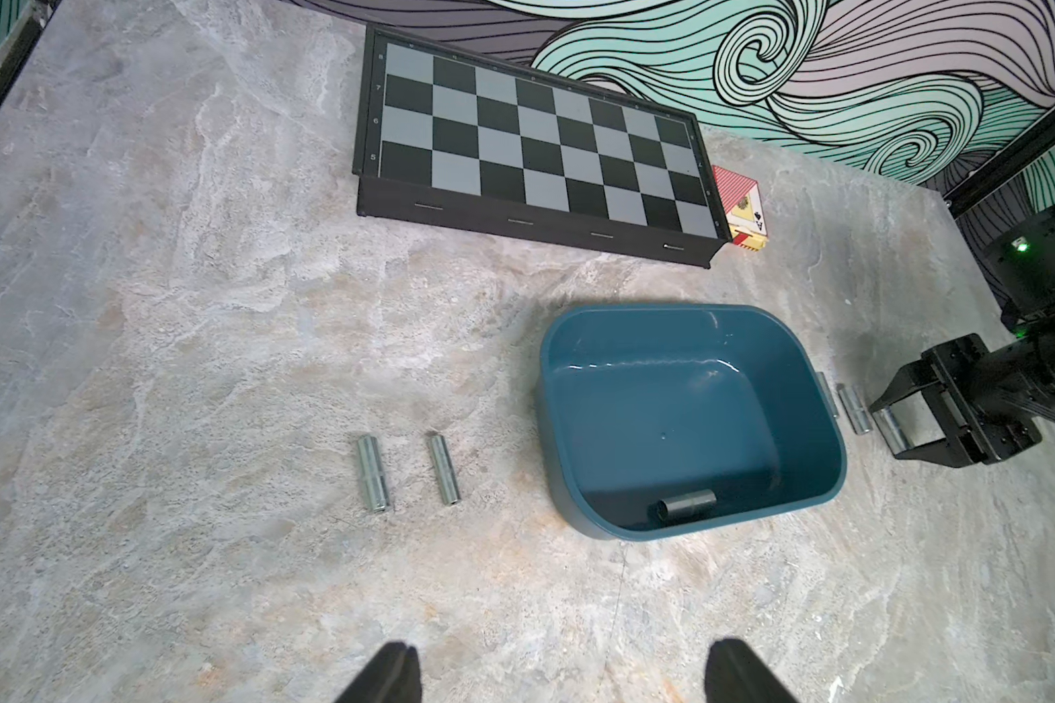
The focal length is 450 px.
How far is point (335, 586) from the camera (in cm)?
27.4
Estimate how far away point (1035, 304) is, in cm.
33.6
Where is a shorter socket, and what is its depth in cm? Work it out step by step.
Position in the image: (448, 489)
Opposite edges: (435, 432), (452, 504)
Size in the image = √((452 − 435)² + (504 − 432)²) = 74 px
Actual size ≈ 4.8 cm
Depth = focal length × actual size / size in the image = 450 × 4.8 / 74 = 29.2 cm
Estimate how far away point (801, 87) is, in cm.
59.3
